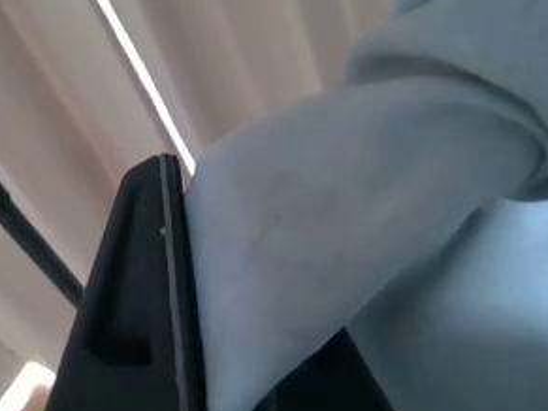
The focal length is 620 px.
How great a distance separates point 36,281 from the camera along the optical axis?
874mm

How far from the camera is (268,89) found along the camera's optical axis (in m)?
0.764

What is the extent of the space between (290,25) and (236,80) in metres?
0.087

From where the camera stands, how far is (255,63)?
2.392 feet

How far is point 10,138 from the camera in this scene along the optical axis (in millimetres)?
697

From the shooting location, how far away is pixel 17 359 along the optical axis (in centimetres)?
99.2

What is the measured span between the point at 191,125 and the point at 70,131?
0.492 feet

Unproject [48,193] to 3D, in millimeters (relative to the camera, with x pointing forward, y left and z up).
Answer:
(774, 302, 16)

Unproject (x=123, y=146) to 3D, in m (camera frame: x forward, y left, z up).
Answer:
(0.763, 0.195, 0.076)

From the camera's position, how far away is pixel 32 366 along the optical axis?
1.020 metres

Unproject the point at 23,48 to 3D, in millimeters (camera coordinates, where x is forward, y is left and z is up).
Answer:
(624, 272, 173)

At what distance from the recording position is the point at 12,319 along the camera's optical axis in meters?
0.916

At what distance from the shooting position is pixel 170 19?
64.9cm

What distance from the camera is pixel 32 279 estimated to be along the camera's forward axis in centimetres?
86.7
